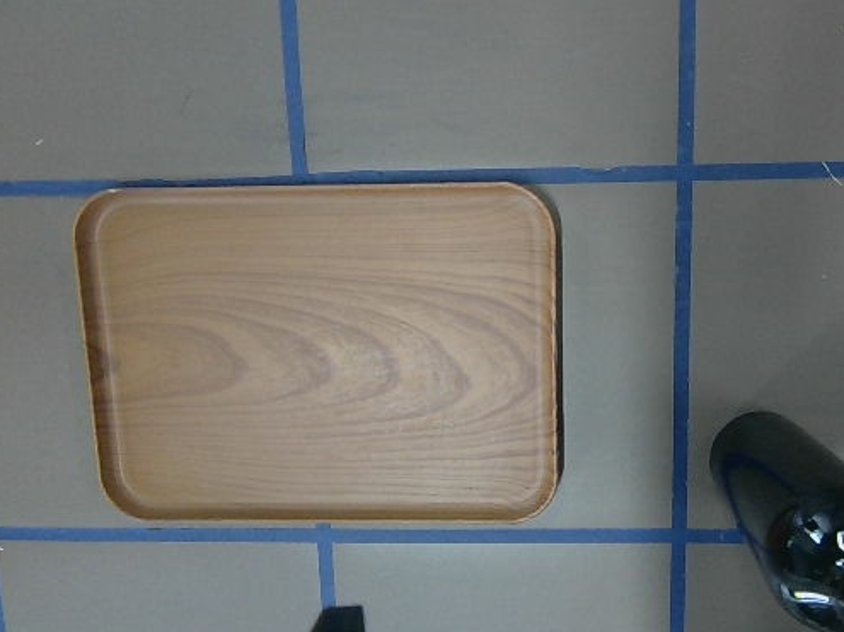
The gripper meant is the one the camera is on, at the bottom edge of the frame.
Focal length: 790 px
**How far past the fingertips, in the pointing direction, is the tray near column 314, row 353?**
Estimated 0.362 m.

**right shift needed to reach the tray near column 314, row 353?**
nope

